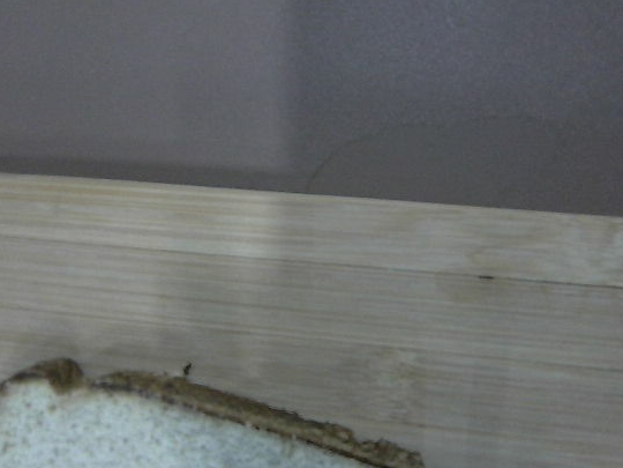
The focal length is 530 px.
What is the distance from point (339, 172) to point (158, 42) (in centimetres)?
7.3

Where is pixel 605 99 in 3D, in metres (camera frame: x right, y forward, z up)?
(0.086, 0.154, 0.039)

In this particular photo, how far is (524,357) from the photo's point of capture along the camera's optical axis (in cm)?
14.9

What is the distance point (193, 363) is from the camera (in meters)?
0.166

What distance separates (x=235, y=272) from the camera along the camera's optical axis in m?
0.161

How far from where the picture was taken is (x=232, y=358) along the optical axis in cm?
16.4

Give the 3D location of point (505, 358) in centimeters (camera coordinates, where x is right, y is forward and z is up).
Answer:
(5.6, 15.0, -3.6)

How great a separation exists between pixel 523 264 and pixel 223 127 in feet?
0.334

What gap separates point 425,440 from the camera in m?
0.155

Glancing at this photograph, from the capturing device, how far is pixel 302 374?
16.0 cm

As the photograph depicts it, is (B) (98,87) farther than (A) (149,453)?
Yes

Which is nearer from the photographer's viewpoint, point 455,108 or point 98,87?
point 455,108

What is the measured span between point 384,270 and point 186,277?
60 mm

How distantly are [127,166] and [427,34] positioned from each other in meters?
0.106

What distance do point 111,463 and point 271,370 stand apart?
5.4 centimetres

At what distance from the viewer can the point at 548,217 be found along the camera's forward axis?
0.145 m

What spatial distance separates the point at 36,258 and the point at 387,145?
0.116 metres

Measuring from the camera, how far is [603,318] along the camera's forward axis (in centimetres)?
14.4

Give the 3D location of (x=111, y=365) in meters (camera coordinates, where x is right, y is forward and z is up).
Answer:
(-0.063, 0.171, -0.042)

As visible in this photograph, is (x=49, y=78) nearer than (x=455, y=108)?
No

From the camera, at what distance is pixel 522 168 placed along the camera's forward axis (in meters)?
0.159
